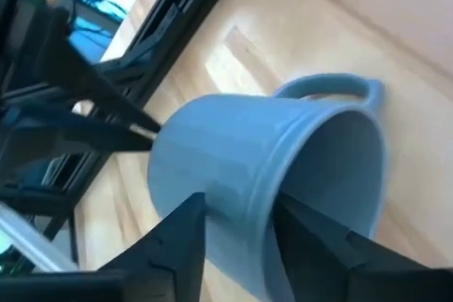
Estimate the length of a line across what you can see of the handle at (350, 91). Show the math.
Real span ≈ 5.5 cm
Opposite edges: (290, 82), (383, 96)
Span in the image = √((383 - 290)² + (96 - 82)²) = 94 px
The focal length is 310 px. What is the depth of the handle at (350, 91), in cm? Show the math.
Distance from the camera = focal length · real span / span in the image = 310 · 5.5 / 94 = 18.1 cm
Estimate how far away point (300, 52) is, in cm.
20.0
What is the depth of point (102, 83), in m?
0.141
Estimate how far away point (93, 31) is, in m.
1.306
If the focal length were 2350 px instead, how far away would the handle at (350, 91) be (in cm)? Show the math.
Distance from the camera = focal length · real span / span in the image = 2350 · 5.5 / 94 = 137.5 cm
